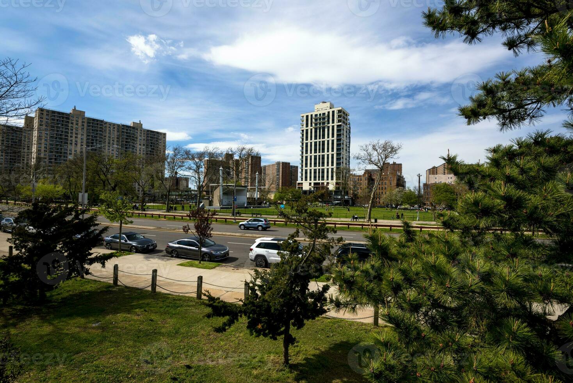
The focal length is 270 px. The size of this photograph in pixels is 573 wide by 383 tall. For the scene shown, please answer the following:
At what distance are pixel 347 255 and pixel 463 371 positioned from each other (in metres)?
1.83

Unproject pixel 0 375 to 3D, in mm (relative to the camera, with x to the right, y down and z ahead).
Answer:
(-3093, 1990, 2887)

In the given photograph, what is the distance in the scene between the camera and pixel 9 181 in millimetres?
15750

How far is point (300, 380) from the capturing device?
536 centimetres

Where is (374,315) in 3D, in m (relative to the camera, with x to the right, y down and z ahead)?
(2.54, 3.54, 7.64)

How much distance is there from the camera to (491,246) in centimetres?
367

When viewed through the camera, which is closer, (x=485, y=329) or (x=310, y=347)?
(x=485, y=329)

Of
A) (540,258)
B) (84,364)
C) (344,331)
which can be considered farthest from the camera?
(344,331)

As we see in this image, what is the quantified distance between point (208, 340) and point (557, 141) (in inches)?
316

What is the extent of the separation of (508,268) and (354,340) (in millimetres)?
5509

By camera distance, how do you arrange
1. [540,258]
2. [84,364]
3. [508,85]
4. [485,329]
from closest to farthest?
[485,329] < [540,258] < [508,85] < [84,364]

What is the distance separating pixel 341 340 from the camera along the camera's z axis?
274 inches

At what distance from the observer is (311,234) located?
17.0 ft

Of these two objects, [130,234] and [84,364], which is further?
[130,234]

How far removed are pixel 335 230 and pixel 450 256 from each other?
7.72 ft

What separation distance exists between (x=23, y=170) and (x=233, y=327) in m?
44.1

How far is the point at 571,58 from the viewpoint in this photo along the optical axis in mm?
2434

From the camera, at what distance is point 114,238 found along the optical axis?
727 inches

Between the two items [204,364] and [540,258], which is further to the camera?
[204,364]

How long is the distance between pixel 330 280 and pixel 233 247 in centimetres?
1682

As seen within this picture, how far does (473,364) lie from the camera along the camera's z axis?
2.36 metres

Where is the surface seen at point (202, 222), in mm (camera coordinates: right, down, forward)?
(-4641, 1691, 14703)

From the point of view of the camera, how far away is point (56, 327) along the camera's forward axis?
24.1ft
